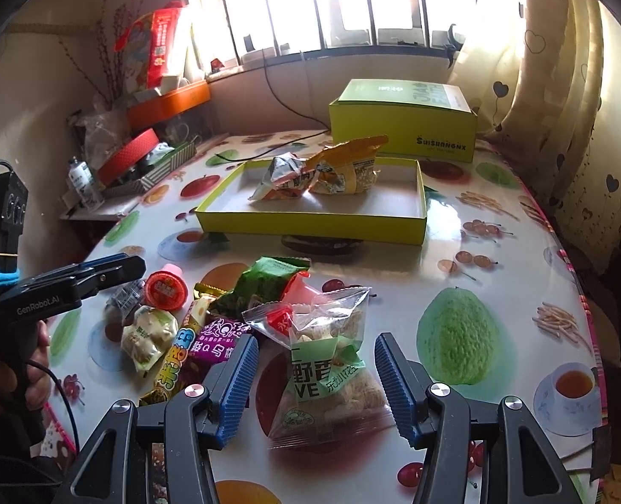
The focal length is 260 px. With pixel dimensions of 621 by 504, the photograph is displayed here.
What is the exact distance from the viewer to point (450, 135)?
38.8 cm

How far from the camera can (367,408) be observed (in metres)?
0.142

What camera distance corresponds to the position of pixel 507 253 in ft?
0.744

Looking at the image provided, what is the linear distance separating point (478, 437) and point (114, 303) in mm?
342

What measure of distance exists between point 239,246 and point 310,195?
123 millimetres

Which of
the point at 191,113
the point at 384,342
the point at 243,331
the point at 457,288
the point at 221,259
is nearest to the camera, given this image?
the point at 384,342

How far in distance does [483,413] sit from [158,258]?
1.222ft

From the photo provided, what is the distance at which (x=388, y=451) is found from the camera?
0.409ft

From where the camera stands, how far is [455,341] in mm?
173

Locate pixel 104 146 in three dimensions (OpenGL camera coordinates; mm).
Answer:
(-666, 359, -604)

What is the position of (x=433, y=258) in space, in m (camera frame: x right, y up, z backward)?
(0.122, -0.005, -0.242)

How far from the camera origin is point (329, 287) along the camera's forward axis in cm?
23.6

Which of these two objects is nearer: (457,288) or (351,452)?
(351,452)

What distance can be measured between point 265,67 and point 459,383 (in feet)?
2.771

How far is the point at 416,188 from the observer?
0.337 meters

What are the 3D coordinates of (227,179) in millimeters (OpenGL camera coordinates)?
(-129, 113, -383)

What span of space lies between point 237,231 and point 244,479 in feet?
0.890

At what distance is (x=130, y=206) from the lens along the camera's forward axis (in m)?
0.509

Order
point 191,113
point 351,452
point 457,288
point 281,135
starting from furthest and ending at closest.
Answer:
1. point 191,113
2. point 281,135
3. point 457,288
4. point 351,452

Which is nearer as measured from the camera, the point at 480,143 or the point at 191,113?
the point at 480,143

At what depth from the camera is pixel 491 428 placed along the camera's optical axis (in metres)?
0.054

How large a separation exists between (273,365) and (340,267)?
11.3cm

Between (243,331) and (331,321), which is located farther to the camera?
(243,331)
